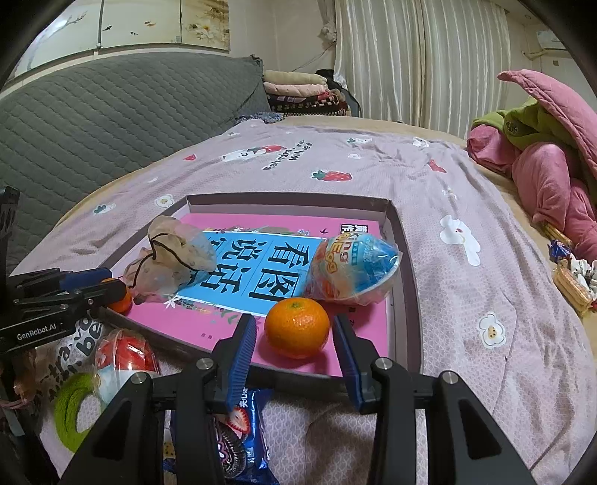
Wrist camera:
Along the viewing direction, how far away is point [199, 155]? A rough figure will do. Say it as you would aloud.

Six hundred thirteen millimetres

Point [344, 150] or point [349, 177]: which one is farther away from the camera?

Point [344, 150]

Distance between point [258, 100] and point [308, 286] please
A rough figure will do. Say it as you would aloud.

One thousand seven hundred forty-seven millimetres

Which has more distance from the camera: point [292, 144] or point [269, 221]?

Point [292, 144]

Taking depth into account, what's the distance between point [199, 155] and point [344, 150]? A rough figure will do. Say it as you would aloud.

Four hundred thirty-five millimetres

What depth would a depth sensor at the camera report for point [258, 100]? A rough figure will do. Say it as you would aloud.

One thousand three hundred ninety-one millimetres

